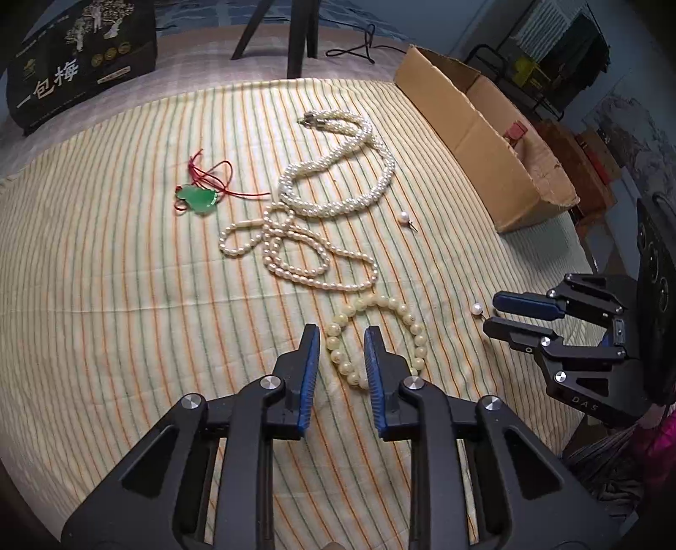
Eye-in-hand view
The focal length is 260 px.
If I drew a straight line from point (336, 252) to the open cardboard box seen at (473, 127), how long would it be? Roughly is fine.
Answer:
The segment joining point (336, 252) and the open cardboard box seen at (473, 127) has a length of 19cm.
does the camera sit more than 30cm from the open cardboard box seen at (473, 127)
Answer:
no
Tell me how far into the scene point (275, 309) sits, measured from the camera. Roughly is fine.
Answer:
From the look of it, point (275, 309) is 14cm from the camera.
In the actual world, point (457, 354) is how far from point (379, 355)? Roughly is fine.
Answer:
The real-world distance between point (457, 354) and point (379, 355) is approximately 10cm.
